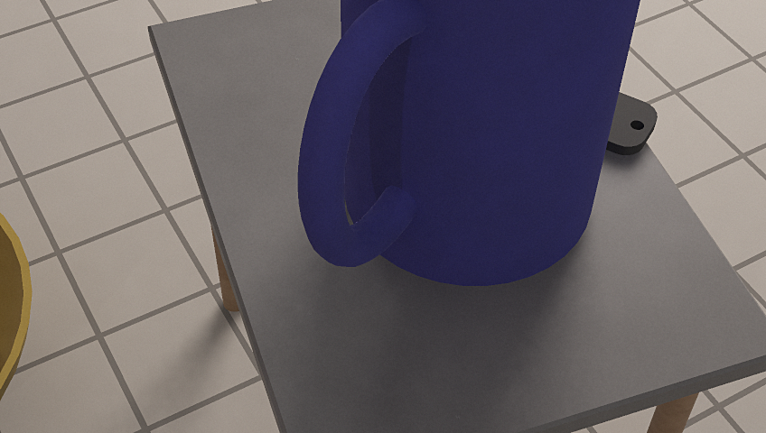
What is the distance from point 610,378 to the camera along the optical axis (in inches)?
11.33

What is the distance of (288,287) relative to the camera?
0.305m

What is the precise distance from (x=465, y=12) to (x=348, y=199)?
9.4 cm

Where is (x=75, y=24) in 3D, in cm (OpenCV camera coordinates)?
(-15.5, -9.7, 57.9)

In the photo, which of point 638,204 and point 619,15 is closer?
point 619,15

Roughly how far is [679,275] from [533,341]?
47 mm

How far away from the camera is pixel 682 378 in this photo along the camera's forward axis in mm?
288

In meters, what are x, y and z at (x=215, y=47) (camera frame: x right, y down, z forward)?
(-0.054, -0.054, 0.366)

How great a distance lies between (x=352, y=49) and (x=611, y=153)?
133 mm

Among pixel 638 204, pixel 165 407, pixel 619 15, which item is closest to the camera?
pixel 619 15

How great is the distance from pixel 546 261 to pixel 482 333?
28mm

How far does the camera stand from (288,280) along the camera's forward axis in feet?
1.005

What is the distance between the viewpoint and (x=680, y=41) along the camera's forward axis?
1.892 ft

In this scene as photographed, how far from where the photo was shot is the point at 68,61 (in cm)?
56.1

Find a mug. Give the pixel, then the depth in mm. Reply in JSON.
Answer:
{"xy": [462, 133], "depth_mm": 263}

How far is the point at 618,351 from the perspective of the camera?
293mm

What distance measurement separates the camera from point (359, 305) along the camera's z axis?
301mm

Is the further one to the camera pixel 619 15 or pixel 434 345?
pixel 434 345
